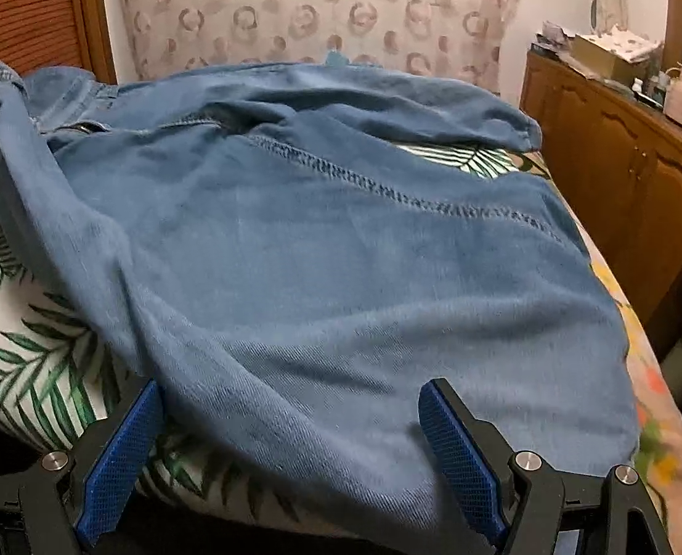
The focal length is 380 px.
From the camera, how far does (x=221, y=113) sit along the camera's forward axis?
28.1 centimetres

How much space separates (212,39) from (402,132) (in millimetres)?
1940

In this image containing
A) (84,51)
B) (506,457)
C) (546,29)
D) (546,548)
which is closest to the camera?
(546,548)

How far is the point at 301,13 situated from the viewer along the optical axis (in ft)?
5.400

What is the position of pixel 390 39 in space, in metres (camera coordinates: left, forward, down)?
(-0.290, 1.706, -1.184)

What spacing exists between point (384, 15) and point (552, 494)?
6.795 ft

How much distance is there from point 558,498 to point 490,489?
16 millimetres

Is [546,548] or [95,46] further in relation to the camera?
[95,46]

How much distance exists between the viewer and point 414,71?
5.864ft

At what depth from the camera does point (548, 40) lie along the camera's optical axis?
4.825ft

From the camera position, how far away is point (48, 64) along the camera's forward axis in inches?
32.33

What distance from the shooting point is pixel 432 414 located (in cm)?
10.8

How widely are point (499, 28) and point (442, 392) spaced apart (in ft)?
6.920

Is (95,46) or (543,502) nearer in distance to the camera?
(543,502)

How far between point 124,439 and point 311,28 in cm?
207.0

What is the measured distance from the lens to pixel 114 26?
161.6 centimetres

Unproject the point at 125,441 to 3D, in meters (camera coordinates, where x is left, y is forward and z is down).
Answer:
(0.052, 0.080, 0.041)

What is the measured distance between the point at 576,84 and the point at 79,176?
1745 mm

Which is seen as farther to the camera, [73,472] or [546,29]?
[546,29]

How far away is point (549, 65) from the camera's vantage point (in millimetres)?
1464

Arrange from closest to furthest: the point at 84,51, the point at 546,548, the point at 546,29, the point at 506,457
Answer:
the point at 546,548 → the point at 506,457 → the point at 84,51 → the point at 546,29

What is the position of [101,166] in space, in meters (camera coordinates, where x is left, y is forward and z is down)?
(0.160, 0.225, -0.079)

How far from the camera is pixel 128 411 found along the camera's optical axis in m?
0.088
